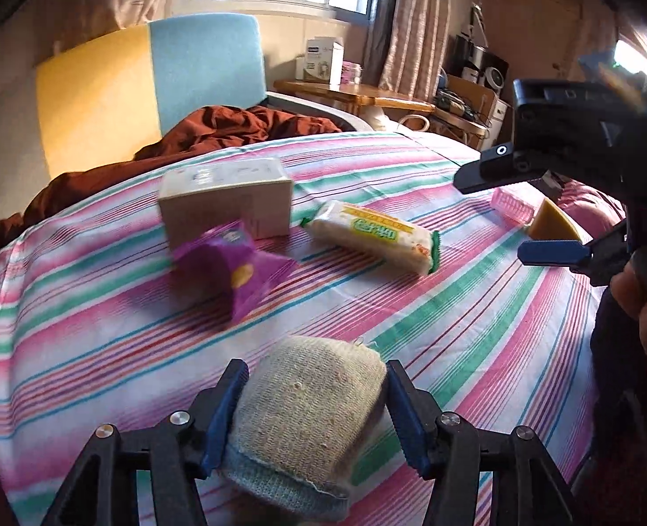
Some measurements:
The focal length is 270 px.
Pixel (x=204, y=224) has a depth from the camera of 179 millimeters.
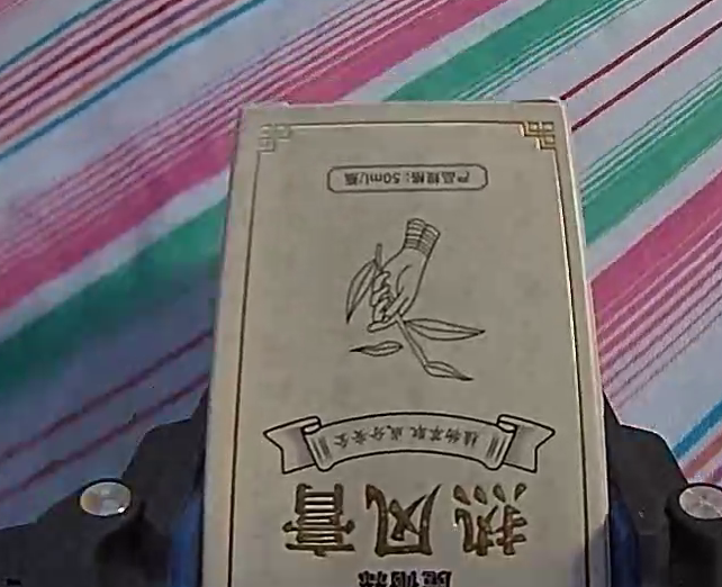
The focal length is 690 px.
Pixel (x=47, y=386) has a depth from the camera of 143 millimeters.
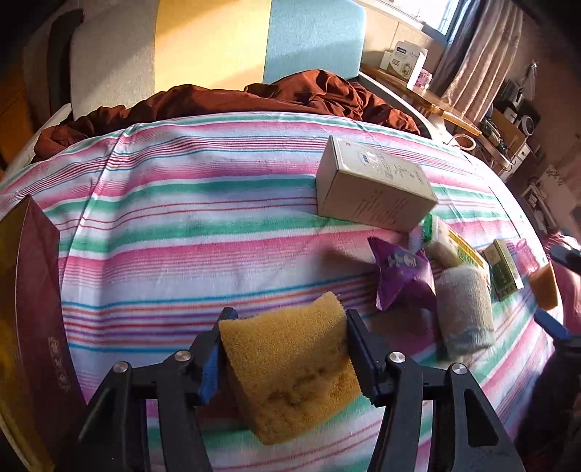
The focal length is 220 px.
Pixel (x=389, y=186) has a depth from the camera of 146 millimeters.
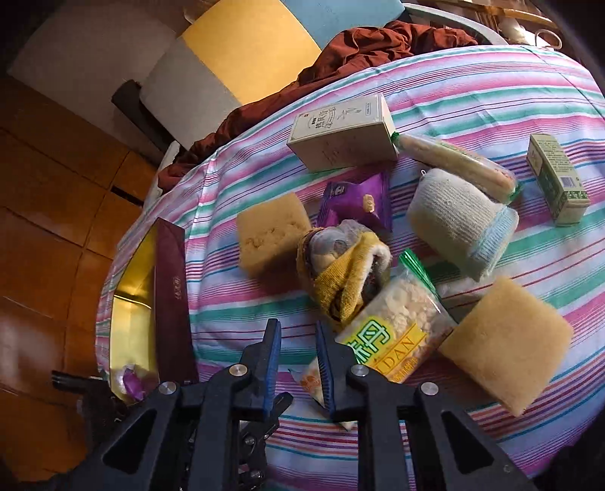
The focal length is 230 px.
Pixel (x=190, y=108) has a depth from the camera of 747 millimeters.
